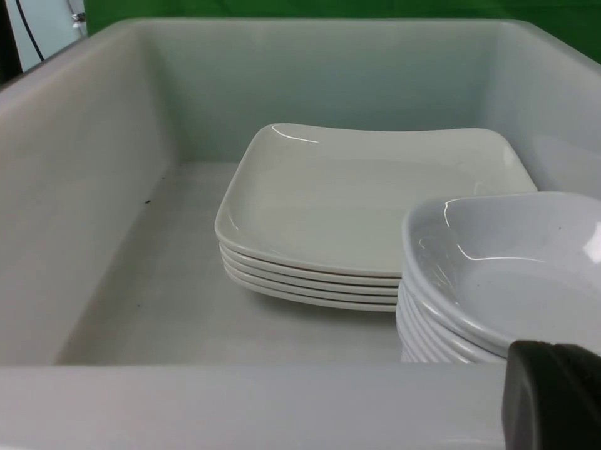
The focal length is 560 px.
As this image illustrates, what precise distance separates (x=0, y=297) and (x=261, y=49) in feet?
1.131

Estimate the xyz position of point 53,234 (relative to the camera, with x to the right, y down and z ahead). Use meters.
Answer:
(-0.153, 0.006, 0.365)

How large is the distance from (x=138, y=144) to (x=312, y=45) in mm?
190

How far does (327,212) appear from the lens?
17.43 inches

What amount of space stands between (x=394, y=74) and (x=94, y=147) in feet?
0.966

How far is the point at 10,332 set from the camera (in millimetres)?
315

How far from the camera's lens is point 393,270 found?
34.1cm

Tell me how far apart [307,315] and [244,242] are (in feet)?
0.216

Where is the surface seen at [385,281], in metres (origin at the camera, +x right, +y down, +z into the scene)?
(0.052, 0.035, 0.344)

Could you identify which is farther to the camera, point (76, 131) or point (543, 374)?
point (76, 131)

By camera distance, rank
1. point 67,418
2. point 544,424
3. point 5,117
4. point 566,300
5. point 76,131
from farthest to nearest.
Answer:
point 76,131
point 5,117
point 566,300
point 67,418
point 544,424

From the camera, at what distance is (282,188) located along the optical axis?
0.466 meters

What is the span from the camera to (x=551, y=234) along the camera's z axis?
28.4 cm

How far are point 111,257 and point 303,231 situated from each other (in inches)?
5.92

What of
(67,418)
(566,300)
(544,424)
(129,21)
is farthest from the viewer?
(129,21)

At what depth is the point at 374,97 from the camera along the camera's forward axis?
57.4cm

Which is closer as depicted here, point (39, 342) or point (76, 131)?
point (39, 342)

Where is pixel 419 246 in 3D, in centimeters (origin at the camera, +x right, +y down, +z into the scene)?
(5.5, 1.0, 25.8)

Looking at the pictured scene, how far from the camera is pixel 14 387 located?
147 mm

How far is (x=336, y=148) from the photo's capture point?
1.710ft

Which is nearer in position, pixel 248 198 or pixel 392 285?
pixel 392 285

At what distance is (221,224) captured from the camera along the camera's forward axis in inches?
15.43

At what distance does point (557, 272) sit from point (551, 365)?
195 millimetres
